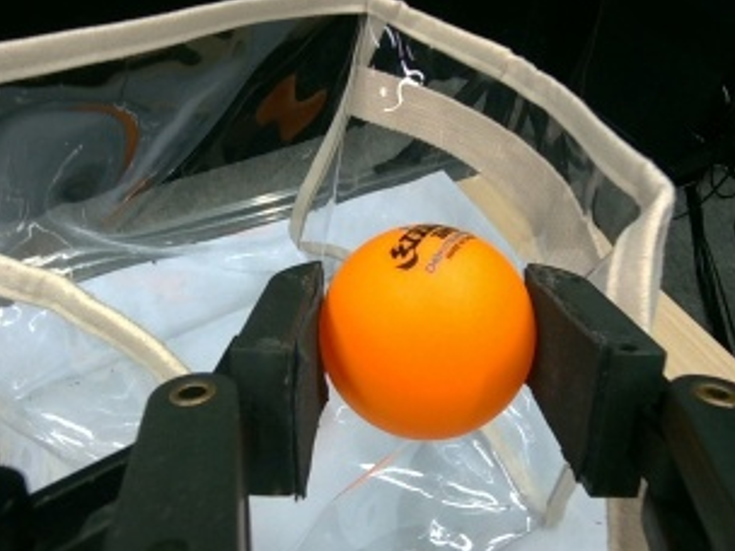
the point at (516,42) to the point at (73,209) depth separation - 99 cm
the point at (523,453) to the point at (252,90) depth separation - 5 cm
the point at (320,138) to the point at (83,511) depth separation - 23 cm
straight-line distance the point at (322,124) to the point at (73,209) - 13 cm
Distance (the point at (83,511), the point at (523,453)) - 27 cm
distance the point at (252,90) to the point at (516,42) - 116 cm
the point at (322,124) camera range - 28 cm
